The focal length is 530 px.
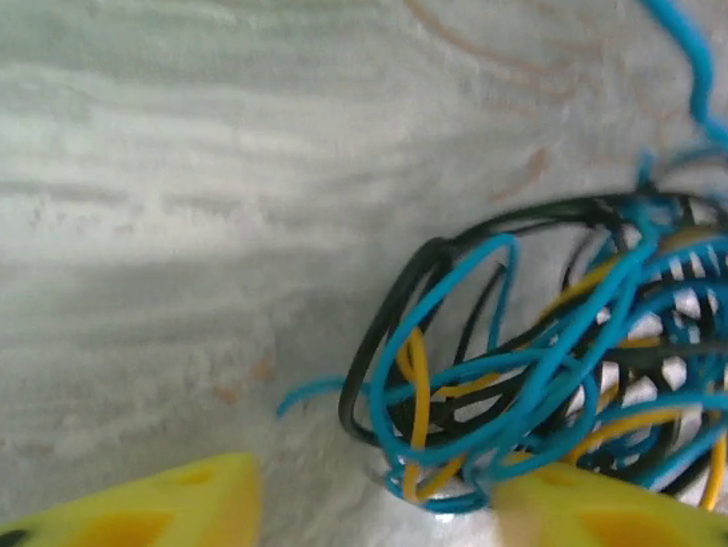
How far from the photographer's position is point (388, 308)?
109mm

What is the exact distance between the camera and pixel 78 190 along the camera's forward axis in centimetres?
8.9

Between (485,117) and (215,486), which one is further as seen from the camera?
(485,117)

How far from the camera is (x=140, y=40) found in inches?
3.70

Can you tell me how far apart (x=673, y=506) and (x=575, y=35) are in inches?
4.63

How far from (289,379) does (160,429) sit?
0.025 metres

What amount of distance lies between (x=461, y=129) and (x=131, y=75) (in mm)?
70

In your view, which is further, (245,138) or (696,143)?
(696,143)

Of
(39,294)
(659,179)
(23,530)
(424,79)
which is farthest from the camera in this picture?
(659,179)

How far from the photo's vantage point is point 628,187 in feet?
0.471

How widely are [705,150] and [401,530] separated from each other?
0.466 ft

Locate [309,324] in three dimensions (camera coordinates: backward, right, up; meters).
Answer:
(-0.104, -0.011, -0.010)

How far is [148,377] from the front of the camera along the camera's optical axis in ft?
0.301

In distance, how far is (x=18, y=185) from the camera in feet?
0.279

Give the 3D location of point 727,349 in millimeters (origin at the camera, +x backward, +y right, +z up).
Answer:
(-84, 60, -12)

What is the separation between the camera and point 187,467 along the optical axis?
0.082 metres

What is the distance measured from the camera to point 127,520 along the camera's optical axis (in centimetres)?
7.1

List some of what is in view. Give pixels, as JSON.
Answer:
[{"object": "cables", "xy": [575, 365]}]
